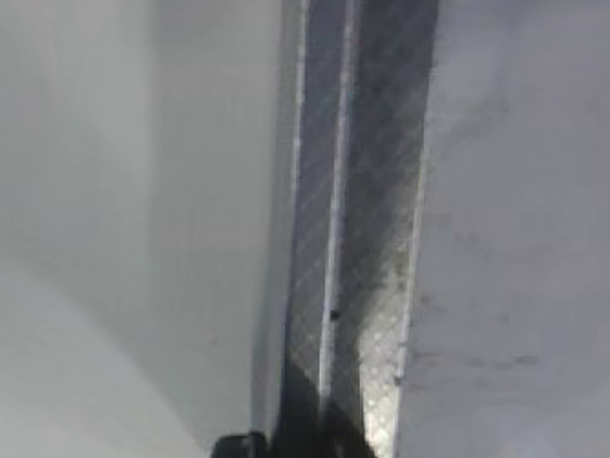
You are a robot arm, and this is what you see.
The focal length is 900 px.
> Can you tell how far point (x=556, y=101) is from the camera (cm)?
10.7 cm
> distance from point (x=106, y=75) to point (x=302, y=68) (cm)?
2.3 cm
> What distance separates point (x=452, y=252) from the camera (cm)?
11.2 cm
> What distance separates point (x=106, y=75) from the camera (cm)?
10.6 cm
> Estimate the camera's range to point (x=302, y=68). Use cm.
10.5 cm
